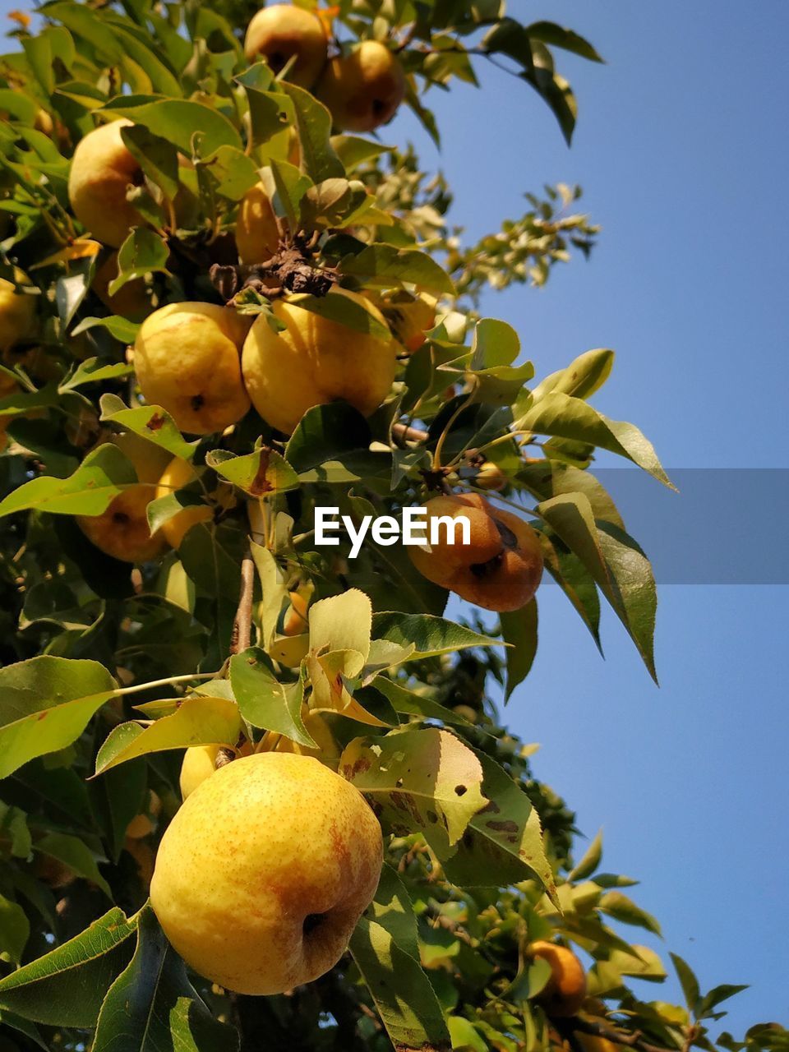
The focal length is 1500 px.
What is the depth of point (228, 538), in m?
0.71
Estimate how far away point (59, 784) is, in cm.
72.8
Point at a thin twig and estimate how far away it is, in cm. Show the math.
Position in the image: (244, 607)
Edges: (239, 652), (250, 548)
Apparent span = sqrt((250 - 239)^2 + (652 - 548)^2) = 105 px
Actual span ≈ 4.1 cm
Distance from the camera = focal length * actual span / apparent span = 1500 * 4.1 / 105 = 58.6 cm
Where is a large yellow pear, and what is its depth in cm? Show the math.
Position in the image: (266, 872)
Edges: (207, 977), (327, 769)
Apparent span = sqrt((327 - 207)^2 + (977 - 769)^2) = 240 px
Actual span ≈ 7.8 cm
Distance from the camera = focal length * actual span / apparent span = 1500 * 7.8 / 240 = 48.8 cm
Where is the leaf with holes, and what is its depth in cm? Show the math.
Position in the image: (419, 782)
Edges: (348, 745), (476, 814)
Apparent span = sqrt((476 - 348)^2 + (814 - 745)^2) = 145 px
Actual span ≈ 5.1 cm
Distance from the camera = focal length * actual span / apparent span = 1500 * 5.1 / 145 = 52.8 cm
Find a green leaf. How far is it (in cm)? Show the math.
Position in the image: (608, 565)
Edges: (562, 496), (654, 679)
Apparent span = sqrt((654 - 562)^2 + (679 - 496)^2) = 205 px
Actual span ≈ 8.5 cm
Distance from the camera = focal length * actual span / apparent span = 1500 * 8.5 / 205 = 62.2 cm
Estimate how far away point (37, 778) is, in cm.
72.5
